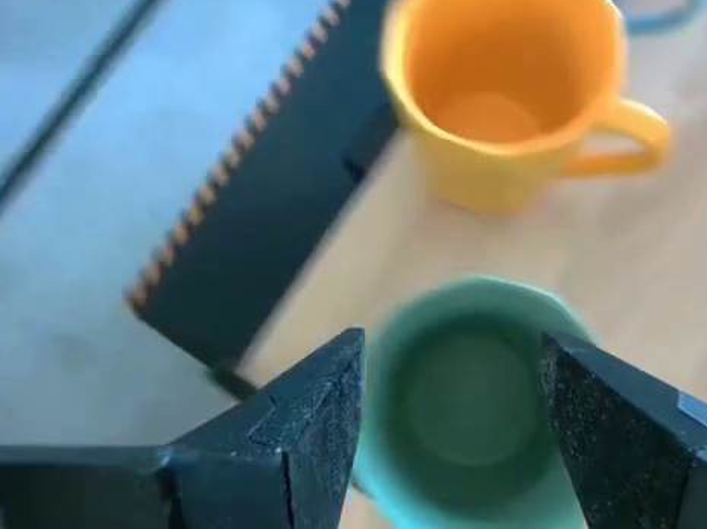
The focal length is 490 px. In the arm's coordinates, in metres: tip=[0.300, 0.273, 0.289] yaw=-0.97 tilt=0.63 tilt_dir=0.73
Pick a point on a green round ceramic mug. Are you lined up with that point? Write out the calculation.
Green round ceramic mug: pixel (426, 432)
Spot straight below the gripper: (453, 377)
Offset right in the picture ≈ -0.009 m
Offset up in the picture ≈ -0.023 m
Picture right, in the arm's axes = (cos(yaw), sin(yaw)) = (cos(-0.97), sin(-0.97)) = (0.565, -0.825)
Picture up, in the arm's axes = (-sin(yaw), cos(yaw)) = (0.825, 0.565)
Move = offset right × picture right + offset up × picture up = -0.009 × (0.565, -0.825) + (-0.023) × (0.825, 0.565) = (-0.024, -0.006) m
Goal = tip + move = (0.300, 0.273) + (-0.024, -0.006) = (0.276, 0.267) m
Distance to move = √((-0.024)² + (-0.006)²) = 0.025 m
Lined up (within 0.02 m)? 0.025 ≥ 0.02, so no
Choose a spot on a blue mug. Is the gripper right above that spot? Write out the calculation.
Blue mug: pixel (656, 22)
Spot straight below the gripper: (453, 377)
Offset right in the picture ≈ 0.121 m
Offset up in the picture ≈ 0.198 m
Picture right, in the arm's axes = (cos(yaw), sin(yaw)) = (cos(-0.97), sin(-0.97)) = (0.565, -0.825)
Picture up, in the arm's axes = (-sin(yaw), cos(yaw)) = (0.825, 0.565)
Move = offset right × picture right + offset up × picture up = 0.121 × (0.565, -0.825) + 0.198 × (0.825, 0.565) = (0.232, 0.012) m
Goal = tip + move = (0.300, 0.273) + (0.232, 0.012) = (0.532, 0.285) m
Distance to move = √(0.232² + 0.012²) = 0.232 m
Lined up (within 0.02 m)? 0.232 ≥ 0.02, so no
